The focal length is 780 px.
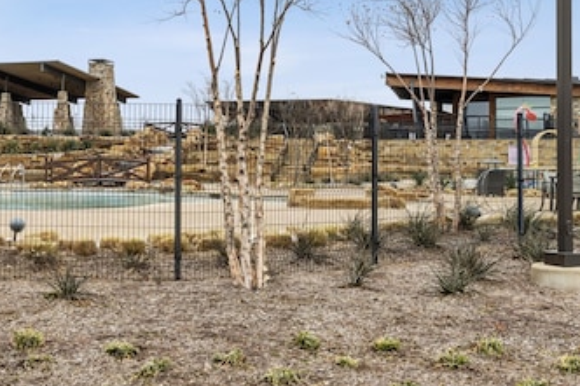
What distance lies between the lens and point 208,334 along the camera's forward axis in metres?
6.15

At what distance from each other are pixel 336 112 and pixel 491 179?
56.5 feet

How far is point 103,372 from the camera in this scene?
17.1 feet

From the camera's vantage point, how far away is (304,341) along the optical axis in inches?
235

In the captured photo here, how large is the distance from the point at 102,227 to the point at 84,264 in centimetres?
336

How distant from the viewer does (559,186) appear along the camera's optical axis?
871cm

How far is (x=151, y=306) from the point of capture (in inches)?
279

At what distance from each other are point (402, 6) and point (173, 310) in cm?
897

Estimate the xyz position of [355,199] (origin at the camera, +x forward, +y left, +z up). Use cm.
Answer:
(1862, -150, -16)

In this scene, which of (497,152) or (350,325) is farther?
(497,152)

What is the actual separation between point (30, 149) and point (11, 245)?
61.4ft

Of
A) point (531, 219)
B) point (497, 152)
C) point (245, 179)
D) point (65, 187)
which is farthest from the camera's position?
point (497, 152)

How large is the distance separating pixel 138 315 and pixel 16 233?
16.7ft

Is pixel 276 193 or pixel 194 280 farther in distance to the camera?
pixel 276 193

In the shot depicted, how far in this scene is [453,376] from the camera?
5.52 metres

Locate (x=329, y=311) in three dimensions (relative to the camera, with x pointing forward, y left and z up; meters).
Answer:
(7.06, -0.34, -1.06)

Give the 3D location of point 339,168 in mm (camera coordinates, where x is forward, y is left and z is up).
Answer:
(28834, -1766, 896)

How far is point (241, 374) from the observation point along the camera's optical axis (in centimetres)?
530

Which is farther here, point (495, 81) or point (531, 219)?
point (495, 81)

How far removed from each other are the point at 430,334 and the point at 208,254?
178 inches

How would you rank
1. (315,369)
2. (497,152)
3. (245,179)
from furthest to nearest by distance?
(497,152) > (245,179) > (315,369)

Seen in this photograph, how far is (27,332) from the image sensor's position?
5793 mm

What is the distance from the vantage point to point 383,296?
7.91 metres
